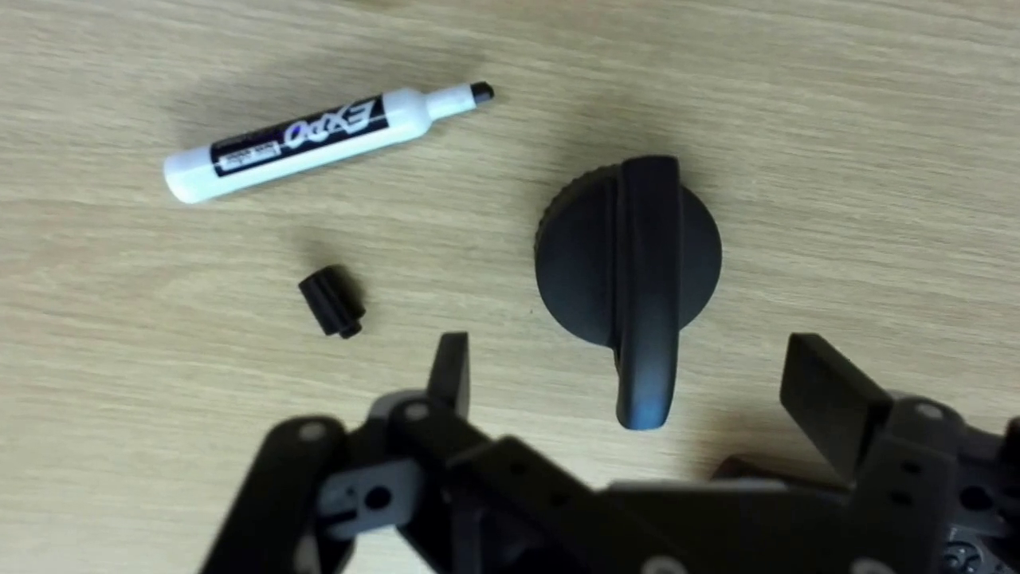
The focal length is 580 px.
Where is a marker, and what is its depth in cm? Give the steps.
Location: (253, 158)
Opposite edges: (167, 184), (491, 88)
Size in the image = √((491 − 167)² + (184 − 88)²) = 338 px
True size ≈ 11.7 cm
Depth = focal length × true size / size in the image = 580 × 11.7 / 338 = 20.1 cm
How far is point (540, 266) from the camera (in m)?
0.213
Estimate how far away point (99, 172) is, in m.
0.220
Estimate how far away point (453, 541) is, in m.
0.098
